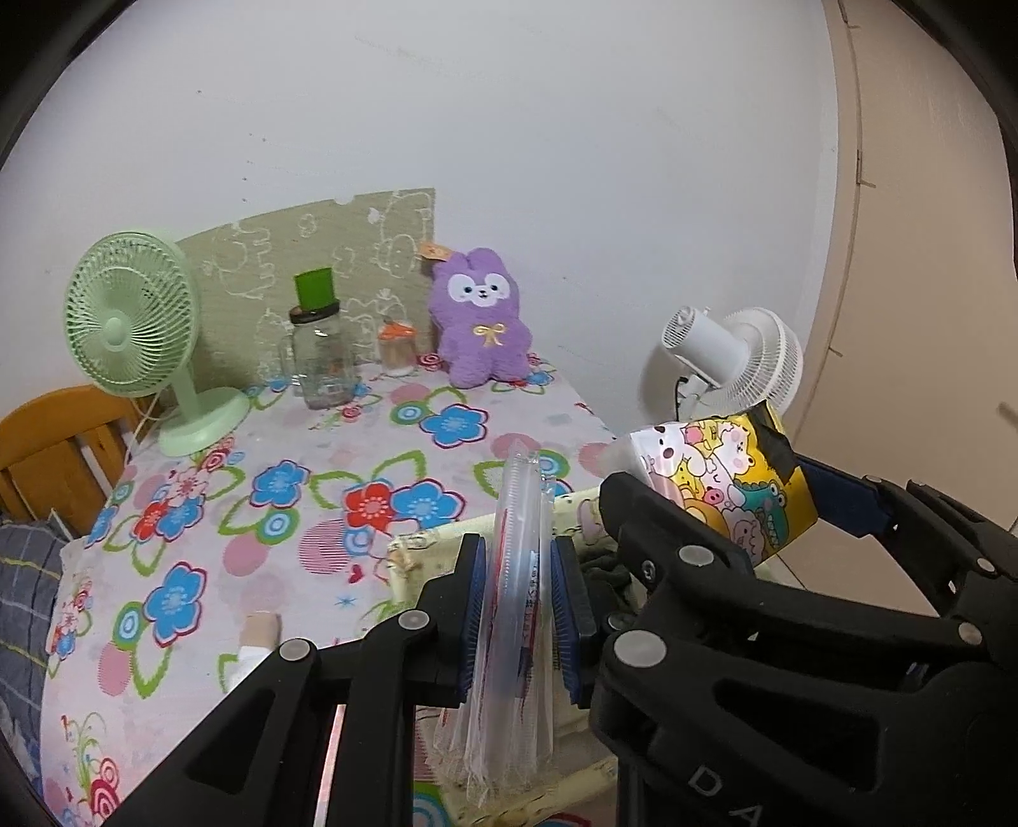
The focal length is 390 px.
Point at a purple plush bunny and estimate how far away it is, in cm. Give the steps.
Position in the image: (485, 340)
Endpoints: (439, 326), (519, 309)
Span in pixels = sqrt((519 - 439)^2 + (326 - 309)^2) = 82 px
Real span: about 11.7 cm
Depth = focal length * real span / span in pixels = 390 * 11.7 / 82 = 55.6 cm
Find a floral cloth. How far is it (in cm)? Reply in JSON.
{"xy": [284, 518], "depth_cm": 33.3}
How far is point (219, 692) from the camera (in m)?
0.182
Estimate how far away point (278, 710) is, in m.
0.045
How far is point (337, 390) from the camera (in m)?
0.488
